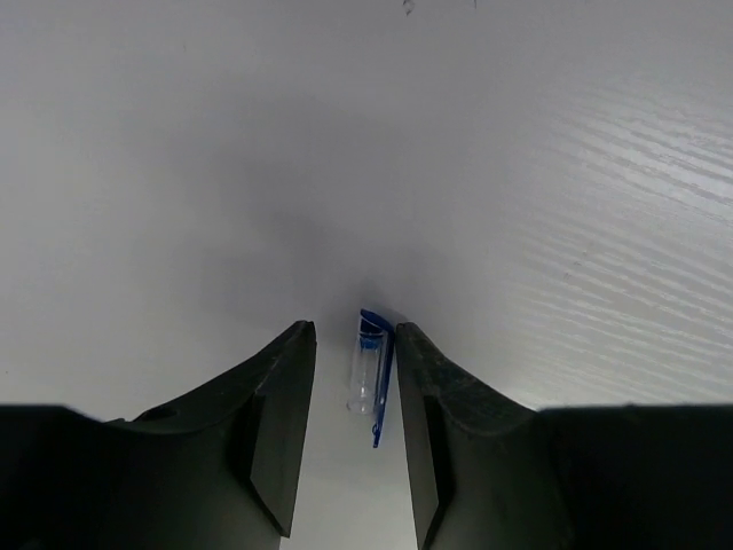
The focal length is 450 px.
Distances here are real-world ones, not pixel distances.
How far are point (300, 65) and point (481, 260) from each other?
82 millimetres

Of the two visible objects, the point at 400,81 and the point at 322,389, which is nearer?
the point at 400,81

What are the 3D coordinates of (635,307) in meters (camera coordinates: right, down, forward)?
(0.077, 0.008, 0.130)

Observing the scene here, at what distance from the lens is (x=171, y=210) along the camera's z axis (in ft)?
0.522

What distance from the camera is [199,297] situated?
165mm

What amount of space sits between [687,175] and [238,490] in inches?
5.21

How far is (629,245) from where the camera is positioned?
127mm

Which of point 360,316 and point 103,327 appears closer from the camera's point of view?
point 360,316

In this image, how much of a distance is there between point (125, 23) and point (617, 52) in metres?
0.152

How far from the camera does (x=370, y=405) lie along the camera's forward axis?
6.19 inches

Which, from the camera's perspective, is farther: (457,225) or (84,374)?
(84,374)

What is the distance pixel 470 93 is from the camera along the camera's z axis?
0.419 ft

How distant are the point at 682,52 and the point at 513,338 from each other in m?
0.088

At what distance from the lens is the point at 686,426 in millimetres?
33

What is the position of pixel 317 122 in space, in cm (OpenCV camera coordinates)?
(-1.6, -5.0, 14.0)

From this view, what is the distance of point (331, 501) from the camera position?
171mm

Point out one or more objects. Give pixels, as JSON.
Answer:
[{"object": "small blue-and-clear pen cap", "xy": [369, 372]}]

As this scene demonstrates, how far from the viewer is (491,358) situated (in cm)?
14.4
